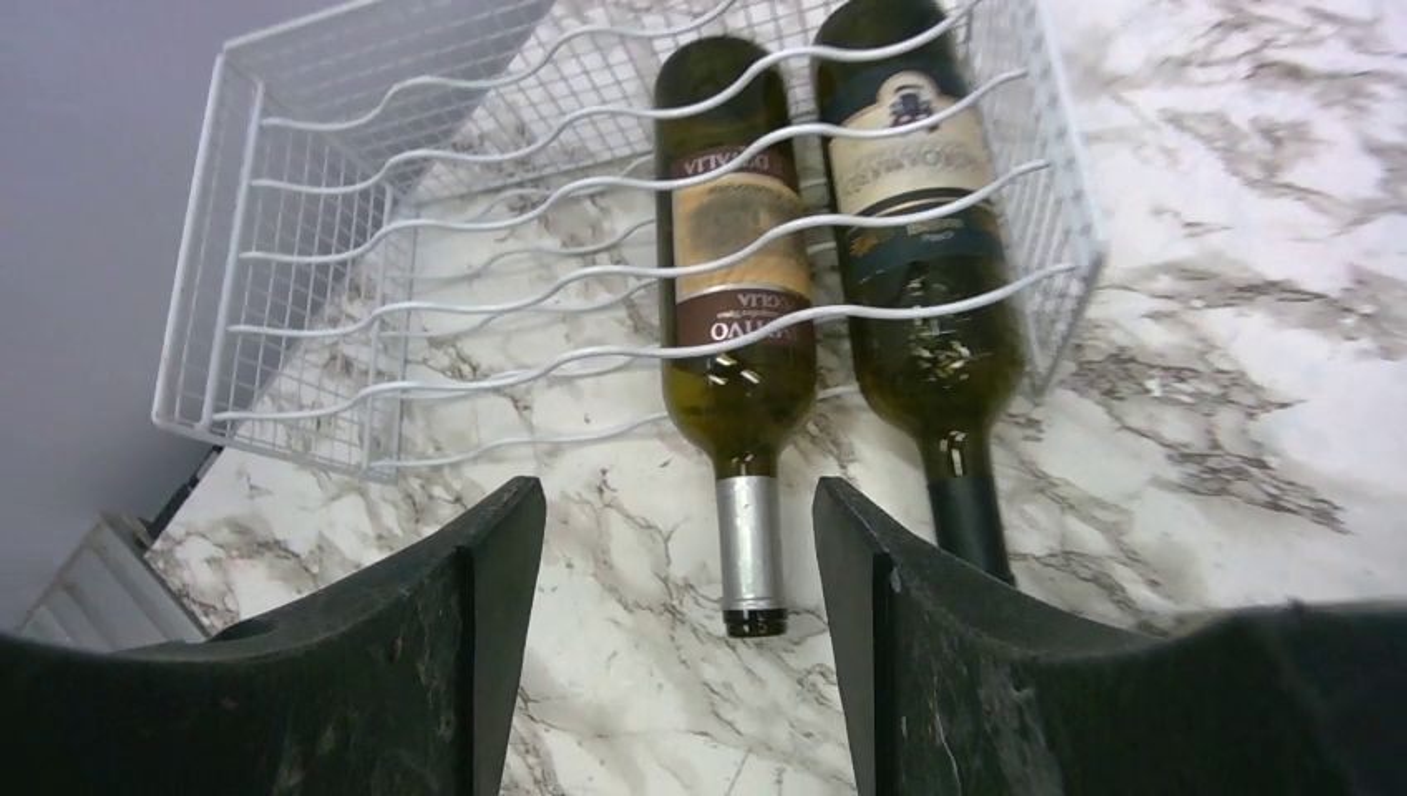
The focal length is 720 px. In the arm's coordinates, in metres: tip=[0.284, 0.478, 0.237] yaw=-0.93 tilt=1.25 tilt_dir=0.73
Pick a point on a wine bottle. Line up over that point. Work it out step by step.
Wine bottle: pixel (740, 393)
Going straight down, the gripper lands at: (823, 596)
Gap right in the image ≈ -0.021 m
Gap up in the image ≈ 0.079 m
Image right, in the arm's axes = (cos(yaw), sin(yaw)) = (cos(-0.93), sin(-0.93)) = (0.598, -0.802)
Image up, in the arm's axes = (-sin(yaw), cos(yaw)) = (0.802, 0.598)
Move = gap right * image right + gap up * image up = -0.021 * (0.598, -0.802) + 0.079 * (0.802, 0.598) = (0.051, 0.064) m
Target = tip + move = (0.284, 0.478) + (0.051, 0.064) = (0.335, 0.542) m
Length of the move = sqrt(0.051^2 + 0.064^2) = 0.082 m
Lined up already (within 0.02 m)? 0.082 >= 0.02, so no
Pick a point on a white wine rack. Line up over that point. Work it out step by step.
White wine rack: pixel (359, 73)
Going straight down, the gripper lands at: (823, 596)
Gap right in the image ≈ -0.241 m
Gap up in the image ≈ 0.298 m
Image right, in the arm's axes = (cos(yaw), sin(yaw)) = (cos(-0.93), sin(-0.93)) = (0.598, -0.802)
Image up, in the arm's axes = (-sin(yaw), cos(yaw)) = (0.802, 0.598)
Move = gap right * image right + gap up * image up = -0.241 * (0.598, -0.802) + 0.298 * (0.802, 0.598) = (0.095, 0.371) m
Target = tip + move = (0.284, 0.478) + (0.095, 0.371) = (0.379, 0.849) m
Length of the move = sqrt(0.095^2 + 0.371^2) = 0.383 m
Lined up already (within 0.02 m)? 0.383 >= 0.02, so no
